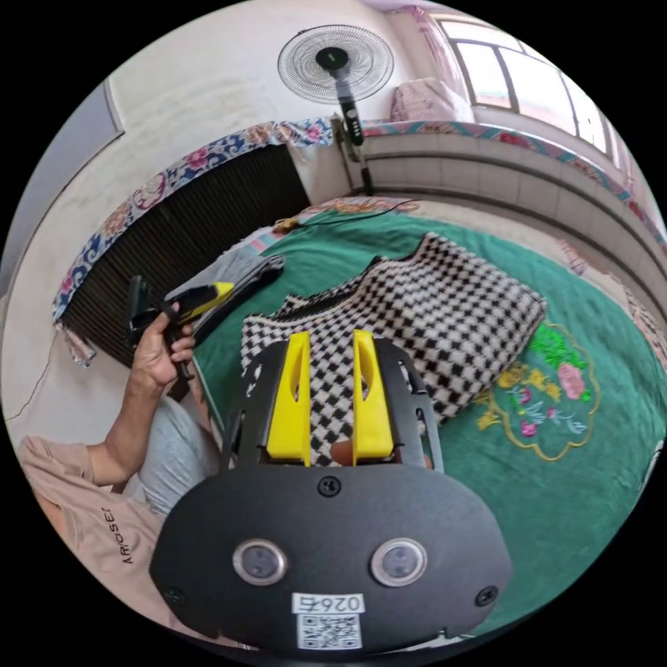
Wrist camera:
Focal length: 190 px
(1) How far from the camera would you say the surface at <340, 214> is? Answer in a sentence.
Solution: The surface at <340, 214> appears at a camera distance of 71.9 cm.
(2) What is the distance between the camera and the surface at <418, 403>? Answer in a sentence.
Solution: The estimated depth of the surface at <418, 403> from the camera is 7.4 cm.
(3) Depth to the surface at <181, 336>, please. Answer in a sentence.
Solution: The distance from the camera to the surface at <181, 336> comes out to 26.5 cm.
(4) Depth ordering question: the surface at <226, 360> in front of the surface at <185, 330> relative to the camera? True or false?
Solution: false
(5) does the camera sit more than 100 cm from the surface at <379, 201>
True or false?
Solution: false
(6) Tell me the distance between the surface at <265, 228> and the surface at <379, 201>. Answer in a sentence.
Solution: The vector from the surface at <265, 228> to the surface at <379, 201> has a length of 56.4 cm.
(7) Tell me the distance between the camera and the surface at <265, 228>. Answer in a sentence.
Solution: The surface at <265, 228> has a depth from the camera of 86.3 cm.
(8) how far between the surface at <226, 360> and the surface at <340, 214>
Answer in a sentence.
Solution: As the crow flies, the surface at <226, 360> to the surface at <340, 214> is 70.7 cm.
